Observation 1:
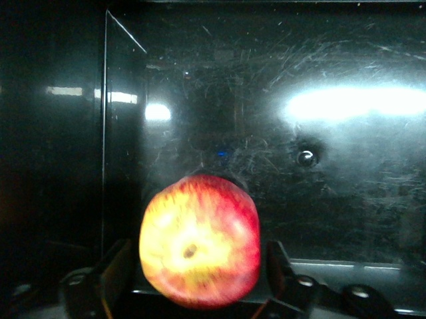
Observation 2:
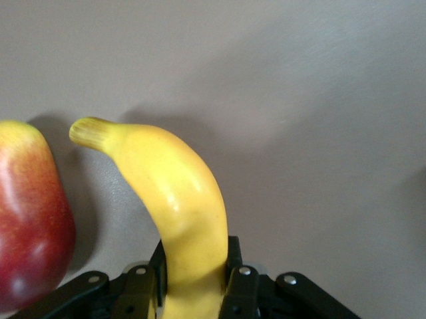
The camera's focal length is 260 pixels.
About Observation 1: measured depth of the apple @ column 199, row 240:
12.1 centimeters.
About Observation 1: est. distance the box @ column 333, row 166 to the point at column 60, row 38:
19.0 centimeters.
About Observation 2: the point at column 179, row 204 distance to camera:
12.1 centimeters.
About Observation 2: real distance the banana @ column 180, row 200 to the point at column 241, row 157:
8.4 centimeters.
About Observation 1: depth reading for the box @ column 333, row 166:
18.0 centimeters.
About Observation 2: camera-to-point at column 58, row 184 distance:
17.2 centimeters.
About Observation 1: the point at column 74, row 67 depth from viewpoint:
16.0 centimeters.
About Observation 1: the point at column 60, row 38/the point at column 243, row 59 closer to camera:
The point at column 60, row 38.
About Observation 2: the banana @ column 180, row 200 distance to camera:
12.1 centimeters.
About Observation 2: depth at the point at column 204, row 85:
18.7 centimeters.
